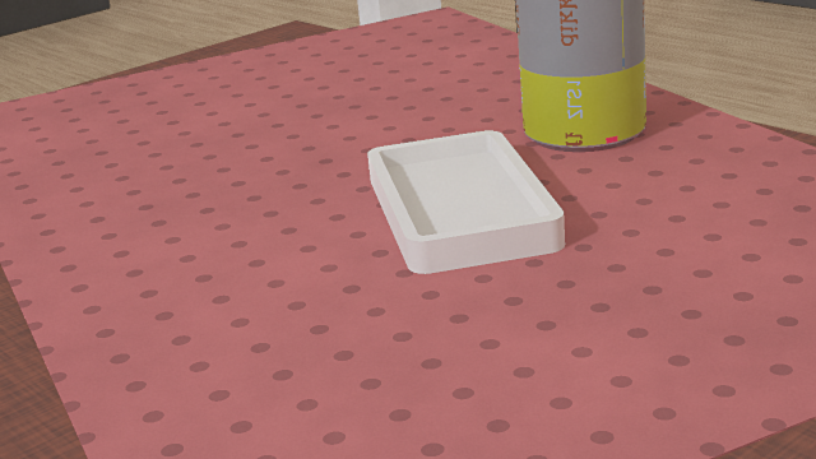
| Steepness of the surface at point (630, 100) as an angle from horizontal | 90° |
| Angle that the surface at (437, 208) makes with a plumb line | 90° |
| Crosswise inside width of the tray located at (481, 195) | 59 mm |
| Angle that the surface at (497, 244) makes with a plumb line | 0° |
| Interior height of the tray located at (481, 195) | 10 mm |
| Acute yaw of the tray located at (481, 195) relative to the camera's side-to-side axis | 80° |
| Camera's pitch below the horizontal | 24° |
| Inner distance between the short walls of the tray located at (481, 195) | 112 mm |
